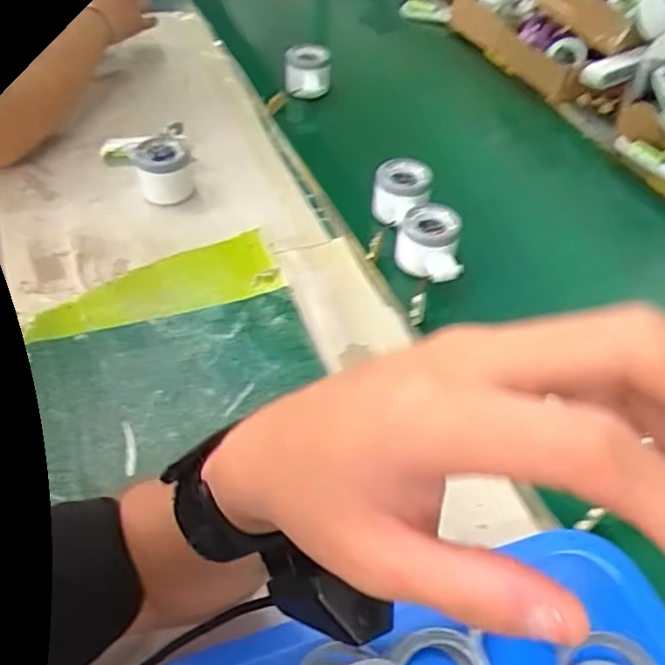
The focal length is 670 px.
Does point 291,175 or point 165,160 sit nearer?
point 165,160

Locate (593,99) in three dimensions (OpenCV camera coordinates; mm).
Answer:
(362, -324, 929)

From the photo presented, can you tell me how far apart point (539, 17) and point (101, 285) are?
0.760 meters

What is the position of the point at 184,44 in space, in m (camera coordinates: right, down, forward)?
(-0.220, -0.427, 0.991)

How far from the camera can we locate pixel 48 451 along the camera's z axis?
50.5 cm

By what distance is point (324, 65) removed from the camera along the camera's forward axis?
91.3 centimetres

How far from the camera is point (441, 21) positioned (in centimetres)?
113.4

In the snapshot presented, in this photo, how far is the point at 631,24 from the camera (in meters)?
0.879

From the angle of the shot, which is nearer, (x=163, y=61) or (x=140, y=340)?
(x=140, y=340)

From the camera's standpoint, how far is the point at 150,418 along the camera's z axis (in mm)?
532

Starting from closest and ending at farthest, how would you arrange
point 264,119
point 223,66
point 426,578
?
point 426,578
point 264,119
point 223,66

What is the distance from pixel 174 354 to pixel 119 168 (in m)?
0.301

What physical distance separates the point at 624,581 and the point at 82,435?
396mm

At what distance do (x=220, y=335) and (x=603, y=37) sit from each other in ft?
2.422

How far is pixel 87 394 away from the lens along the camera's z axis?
0.540 meters

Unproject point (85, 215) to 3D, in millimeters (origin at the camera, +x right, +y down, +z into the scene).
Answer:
(-255, -120, 691)

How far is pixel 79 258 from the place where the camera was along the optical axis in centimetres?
65.2

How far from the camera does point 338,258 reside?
695 mm

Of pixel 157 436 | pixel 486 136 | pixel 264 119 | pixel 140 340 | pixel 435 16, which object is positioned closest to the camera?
pixel 157 436

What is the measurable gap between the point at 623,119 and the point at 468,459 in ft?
2.773

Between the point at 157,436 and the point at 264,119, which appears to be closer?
the point at 157,436

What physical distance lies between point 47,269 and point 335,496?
54.8cm

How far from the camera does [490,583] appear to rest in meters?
0.152
